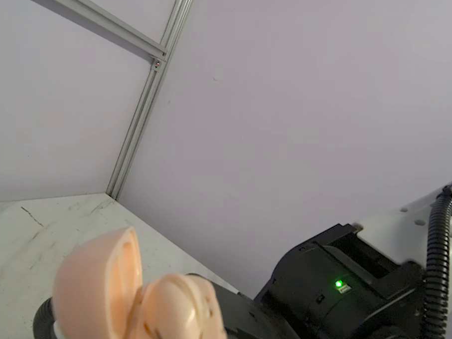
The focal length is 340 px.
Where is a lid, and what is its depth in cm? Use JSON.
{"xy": [96, 286], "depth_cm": 7.6}
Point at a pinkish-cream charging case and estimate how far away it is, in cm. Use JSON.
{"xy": [153, 330], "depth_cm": 7.4}
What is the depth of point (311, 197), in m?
0.753
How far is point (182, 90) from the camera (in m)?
0.897
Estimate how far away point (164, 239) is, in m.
0.825
